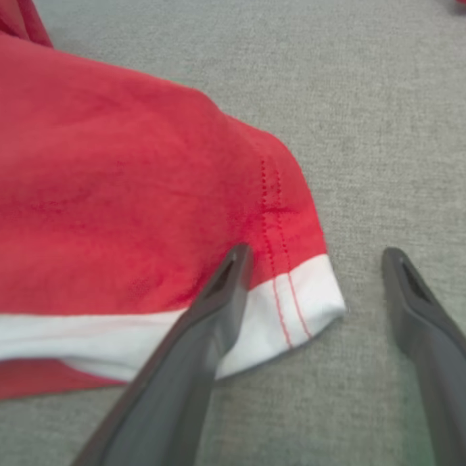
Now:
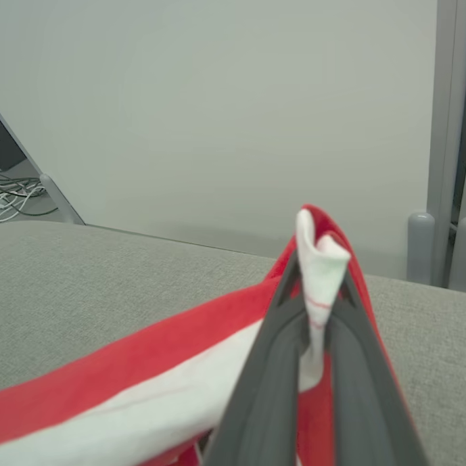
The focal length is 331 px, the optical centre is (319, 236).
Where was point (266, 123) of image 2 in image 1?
out of view
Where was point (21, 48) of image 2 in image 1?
out of view
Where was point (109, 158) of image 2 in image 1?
out of view
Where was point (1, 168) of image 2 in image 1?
out of view
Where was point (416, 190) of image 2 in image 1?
out of view
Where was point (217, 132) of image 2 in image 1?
out of view
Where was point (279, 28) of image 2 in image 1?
out of view
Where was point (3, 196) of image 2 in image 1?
out of view
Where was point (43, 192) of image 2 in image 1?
out of view
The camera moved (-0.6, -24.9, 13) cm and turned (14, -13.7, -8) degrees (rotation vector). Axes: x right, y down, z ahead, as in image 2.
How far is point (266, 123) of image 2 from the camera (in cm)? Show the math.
Match in image 1: out of view, so can't triangulate
Estimated depth ≈ 49.8 cm
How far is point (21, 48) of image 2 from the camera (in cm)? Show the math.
Match in image 1: out of view, so can't triangulate
Estimated depth ≈ 60.7 cm
